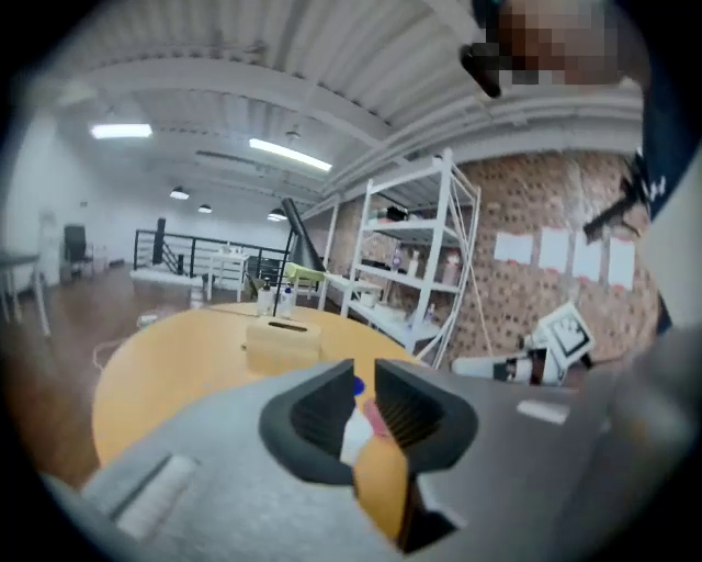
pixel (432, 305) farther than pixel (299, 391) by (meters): 1.3
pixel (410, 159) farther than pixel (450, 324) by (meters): 0.6
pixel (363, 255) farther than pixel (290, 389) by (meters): 2.7
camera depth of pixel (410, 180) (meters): 1.2
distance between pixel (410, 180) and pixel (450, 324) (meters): 1.3
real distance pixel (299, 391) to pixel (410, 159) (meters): 2.7
